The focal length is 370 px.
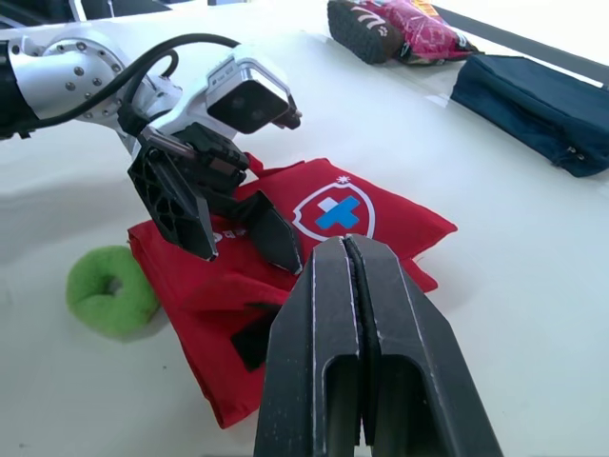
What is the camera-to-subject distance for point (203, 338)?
21.3cm

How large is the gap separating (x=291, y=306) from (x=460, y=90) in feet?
1.78

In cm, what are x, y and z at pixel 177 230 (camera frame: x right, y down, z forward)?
(-6.9, 0.2, 19.2)

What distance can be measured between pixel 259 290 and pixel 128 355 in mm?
98

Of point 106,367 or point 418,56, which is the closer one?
point 106,367

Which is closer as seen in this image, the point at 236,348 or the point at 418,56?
the point at 236,348

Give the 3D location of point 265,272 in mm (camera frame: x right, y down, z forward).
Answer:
(-29, 31, 257)

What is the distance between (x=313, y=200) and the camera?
0.917 feet

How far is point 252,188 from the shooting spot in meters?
0.30

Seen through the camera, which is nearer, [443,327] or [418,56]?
[443,327]

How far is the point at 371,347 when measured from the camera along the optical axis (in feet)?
0.20

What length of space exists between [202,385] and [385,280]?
16.7 cm

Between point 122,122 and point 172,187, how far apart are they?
103 mm

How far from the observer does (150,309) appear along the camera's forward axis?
0.816 ft

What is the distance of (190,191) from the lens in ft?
0.64

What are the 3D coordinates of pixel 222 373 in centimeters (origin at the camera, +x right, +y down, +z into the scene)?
(-4.7, 8.0, 20.1)

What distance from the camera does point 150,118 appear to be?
0.865ft

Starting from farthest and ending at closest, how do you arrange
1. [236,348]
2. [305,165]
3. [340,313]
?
[305,165]
[236,348]
[340,313]

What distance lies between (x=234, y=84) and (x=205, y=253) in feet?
0.36

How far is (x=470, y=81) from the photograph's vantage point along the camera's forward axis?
505 mm

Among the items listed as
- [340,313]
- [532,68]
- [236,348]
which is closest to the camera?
[340,313]

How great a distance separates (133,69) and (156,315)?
0.17 meters

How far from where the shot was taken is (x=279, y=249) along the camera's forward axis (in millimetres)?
252
